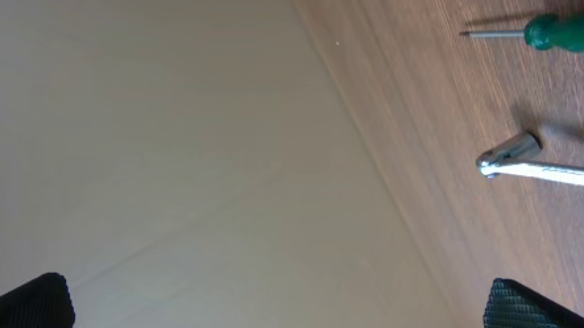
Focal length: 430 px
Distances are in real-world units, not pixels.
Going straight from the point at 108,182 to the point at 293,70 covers 0.305 meters.
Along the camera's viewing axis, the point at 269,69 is 0.606 meters out.
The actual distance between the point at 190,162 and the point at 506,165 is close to 0.453 meters.
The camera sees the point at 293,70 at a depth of 0.617 meters.
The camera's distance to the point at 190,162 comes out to 0.615 meters.
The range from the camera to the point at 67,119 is 0.549 meters.
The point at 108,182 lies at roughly 0.590 meters from the camera.
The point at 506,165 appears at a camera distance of 0.254 meters.
